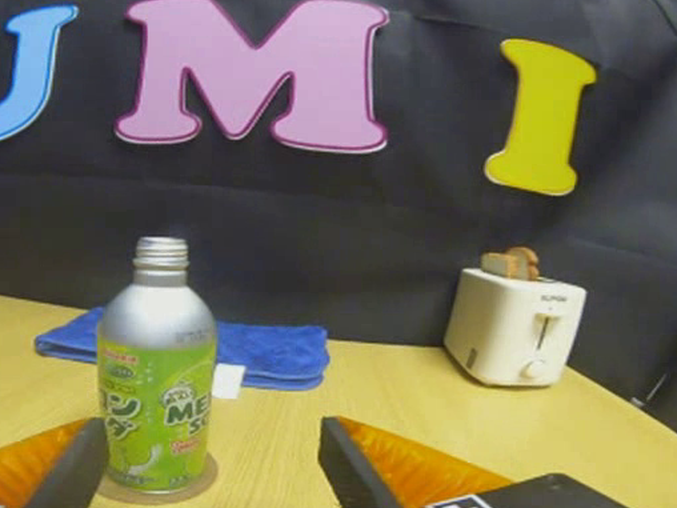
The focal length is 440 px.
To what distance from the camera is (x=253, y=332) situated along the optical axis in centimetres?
53.6

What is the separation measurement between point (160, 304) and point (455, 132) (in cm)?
47.5

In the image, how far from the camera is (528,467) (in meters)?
0.28

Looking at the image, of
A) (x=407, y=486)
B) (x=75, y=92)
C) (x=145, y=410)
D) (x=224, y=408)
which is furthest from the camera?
(x=75, y=92)

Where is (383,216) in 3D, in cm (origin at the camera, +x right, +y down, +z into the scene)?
(6.1, -5.6, 56.3)

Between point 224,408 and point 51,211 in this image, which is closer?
point 224,408

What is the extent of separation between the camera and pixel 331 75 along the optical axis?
51.3 centimetres

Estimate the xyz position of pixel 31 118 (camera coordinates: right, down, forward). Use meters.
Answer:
(-0.427, -0.238, 0.466)

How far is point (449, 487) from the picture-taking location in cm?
9.9

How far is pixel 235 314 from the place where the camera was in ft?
1.93

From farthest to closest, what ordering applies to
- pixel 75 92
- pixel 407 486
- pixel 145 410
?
1. pixel 75 92
2. pixel 145 410
3. pixel 407 486

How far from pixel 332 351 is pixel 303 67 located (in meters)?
0.43

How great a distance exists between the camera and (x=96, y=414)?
0.28 metres

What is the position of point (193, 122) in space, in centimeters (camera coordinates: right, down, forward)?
(-18.0, -20.0, 50.9)

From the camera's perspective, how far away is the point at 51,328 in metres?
0.46

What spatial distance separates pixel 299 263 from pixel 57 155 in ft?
1.29

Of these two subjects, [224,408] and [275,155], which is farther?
[275,155]

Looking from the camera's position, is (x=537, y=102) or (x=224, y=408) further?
(x=537, y=102)

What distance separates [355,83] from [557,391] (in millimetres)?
499

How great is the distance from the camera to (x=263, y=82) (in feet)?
1.66

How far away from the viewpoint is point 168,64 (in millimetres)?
485

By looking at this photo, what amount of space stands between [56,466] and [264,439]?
235 millimetres

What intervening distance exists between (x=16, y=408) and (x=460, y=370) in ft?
1.64
